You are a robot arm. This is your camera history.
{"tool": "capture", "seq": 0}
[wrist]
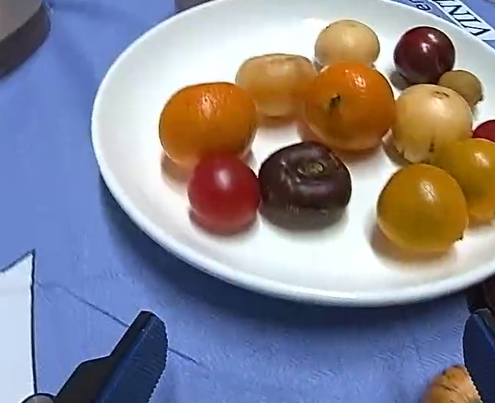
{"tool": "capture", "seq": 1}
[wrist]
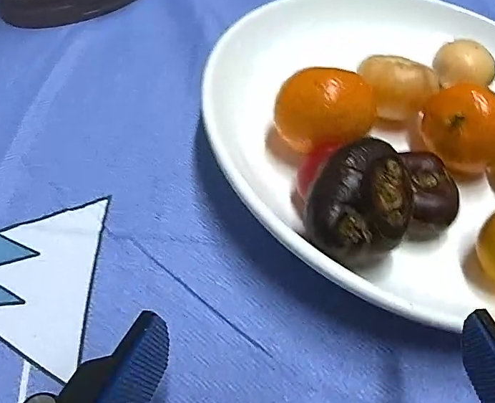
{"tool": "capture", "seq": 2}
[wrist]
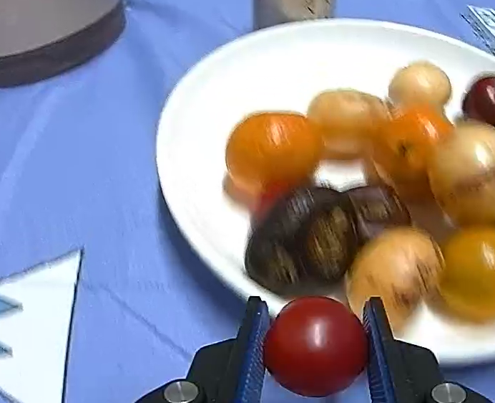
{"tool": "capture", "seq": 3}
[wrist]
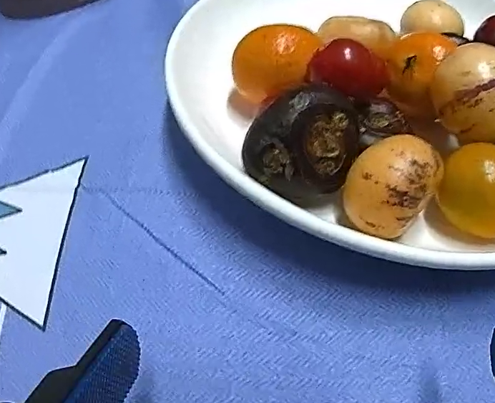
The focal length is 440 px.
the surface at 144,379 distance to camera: 0.152 meters
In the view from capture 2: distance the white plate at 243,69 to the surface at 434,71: 0.123 meters
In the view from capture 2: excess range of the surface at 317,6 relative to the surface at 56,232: 0.070 meters
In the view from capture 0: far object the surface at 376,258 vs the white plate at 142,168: the white plate at 142,168
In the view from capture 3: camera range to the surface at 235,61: 0.197 meters
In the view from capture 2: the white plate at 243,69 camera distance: 0.275 meters
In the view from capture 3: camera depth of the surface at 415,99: 0.193 meters
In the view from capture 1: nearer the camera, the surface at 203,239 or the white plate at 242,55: the surface at 203,239
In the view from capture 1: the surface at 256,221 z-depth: 0.199 meters
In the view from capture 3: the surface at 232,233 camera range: 0.189 meters
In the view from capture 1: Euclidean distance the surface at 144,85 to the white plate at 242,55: 0.067 meters
